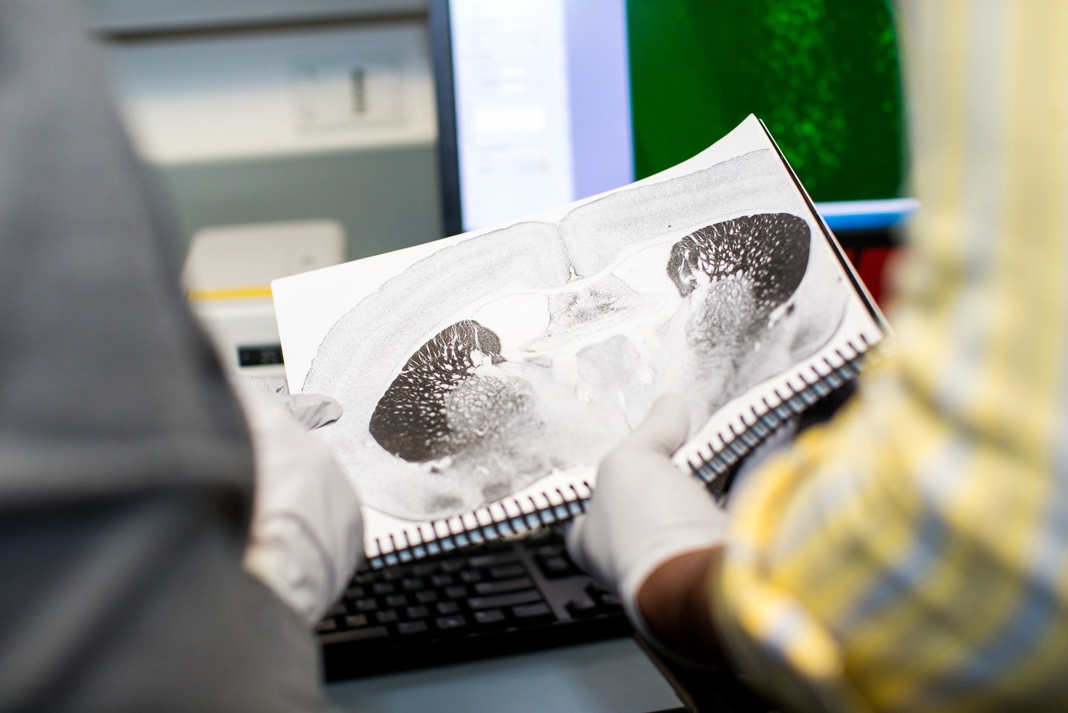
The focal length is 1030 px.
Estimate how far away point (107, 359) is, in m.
0.344
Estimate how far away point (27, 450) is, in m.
0.331
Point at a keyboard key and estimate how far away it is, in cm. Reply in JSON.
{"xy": [504, 600], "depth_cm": 62.2}
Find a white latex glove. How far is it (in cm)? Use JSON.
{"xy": [644, 510], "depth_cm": 50.9}
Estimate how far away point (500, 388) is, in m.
0.610
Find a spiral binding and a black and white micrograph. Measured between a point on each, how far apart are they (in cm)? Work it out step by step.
Spiral binding: at (581, 502), depth ≈ 57.7 cm
Black and white micrograph: at (573, 333), depth ≈ 62.7 cm
Offset across the image ≈ 9.5 cm
Depth offset = 62.7 - 57.7 = 5.0 cm
Straight-line distance = √(offset across the image² + depth offset²) = √(9.5² + 5.0²) = 10.7 cm
